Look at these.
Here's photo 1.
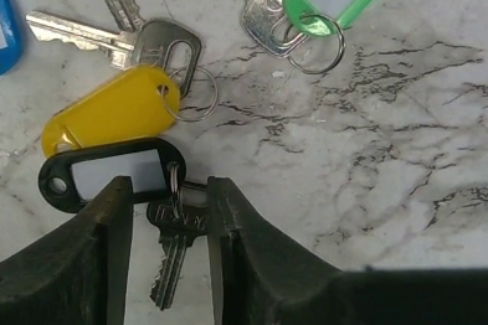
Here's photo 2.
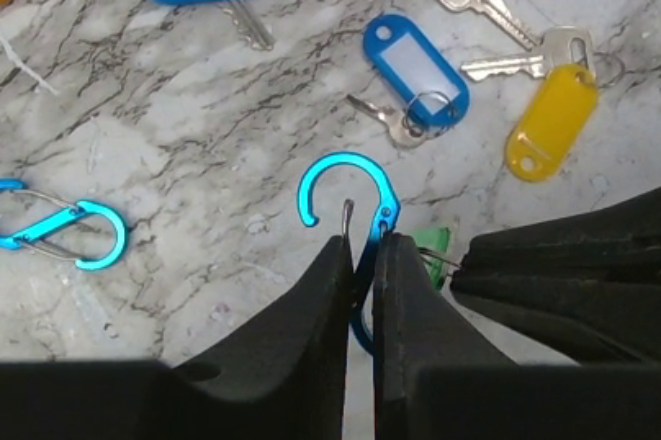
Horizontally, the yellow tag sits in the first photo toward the left.
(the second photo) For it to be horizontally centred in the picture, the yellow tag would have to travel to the left.
